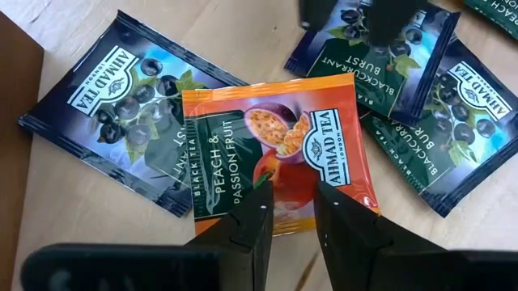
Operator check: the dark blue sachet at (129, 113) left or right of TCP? Hmm, left.
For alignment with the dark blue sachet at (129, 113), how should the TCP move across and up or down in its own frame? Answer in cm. You'd move 6.5 centimeters left and 3.2 centimeters up.
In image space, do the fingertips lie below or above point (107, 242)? The fingertips appear above point (107, 242) in the photo.
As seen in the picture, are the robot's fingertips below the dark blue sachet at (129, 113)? Yes.
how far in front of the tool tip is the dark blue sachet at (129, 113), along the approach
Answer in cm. 1.0 centimeters from the fingertips.
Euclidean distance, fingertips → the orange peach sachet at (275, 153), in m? The gap is 0.019 meters.
